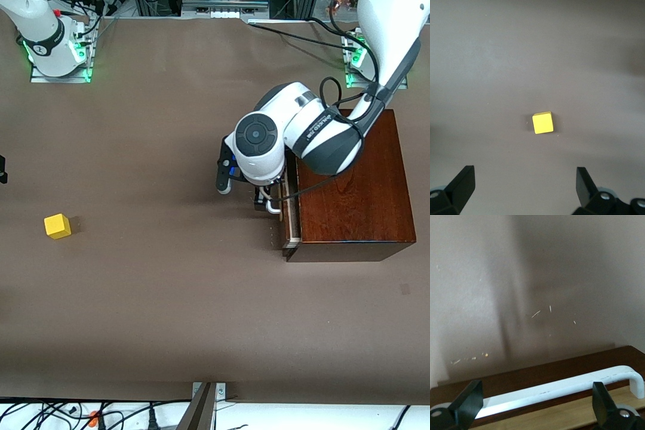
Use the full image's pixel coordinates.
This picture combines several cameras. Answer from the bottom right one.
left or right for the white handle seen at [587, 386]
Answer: right
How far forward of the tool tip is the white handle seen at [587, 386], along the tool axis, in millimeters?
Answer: 11
